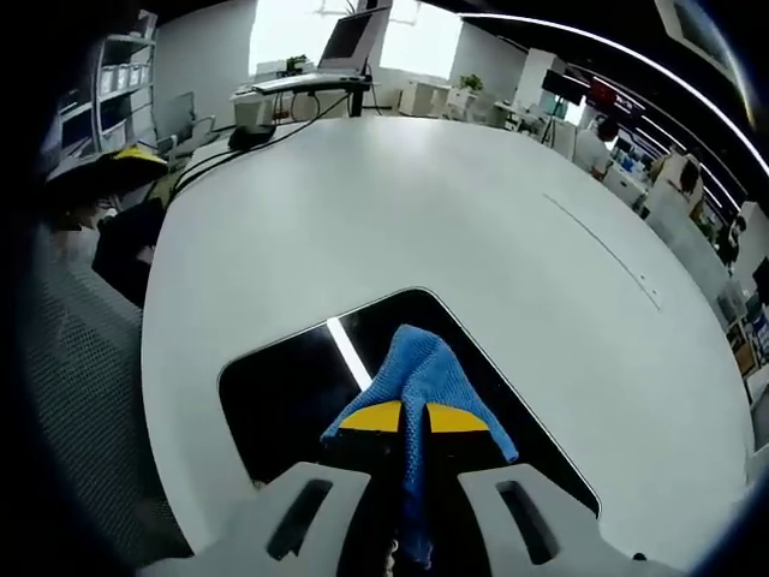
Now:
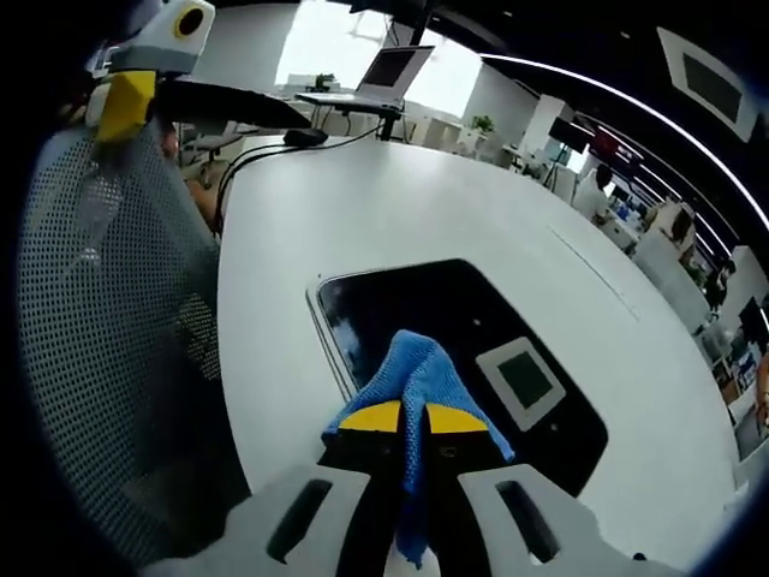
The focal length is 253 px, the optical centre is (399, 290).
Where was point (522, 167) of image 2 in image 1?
[517, 123]
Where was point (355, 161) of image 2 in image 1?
[303, 153]
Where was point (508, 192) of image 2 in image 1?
[499, 157]
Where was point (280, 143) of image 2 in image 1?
[225, 150]
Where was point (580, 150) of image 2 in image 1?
[577, 102]
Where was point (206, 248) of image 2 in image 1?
[132, 323]
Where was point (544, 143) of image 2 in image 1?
[539, 97]
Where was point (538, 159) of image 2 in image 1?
[534, 113]
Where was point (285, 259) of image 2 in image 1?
[194, 329]
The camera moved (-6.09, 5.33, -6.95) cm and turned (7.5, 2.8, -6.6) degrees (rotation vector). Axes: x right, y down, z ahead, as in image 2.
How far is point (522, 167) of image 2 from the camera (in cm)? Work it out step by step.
In image 1: (517, 123)
Lens distortion: too large to triangulate
Depth by eye ≈ 355.6 cm
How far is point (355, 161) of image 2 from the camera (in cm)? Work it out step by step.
In image 1: (303, 153)
Lens distortion: too large to triangulate
Depth by eye ≈ 42.5 cm
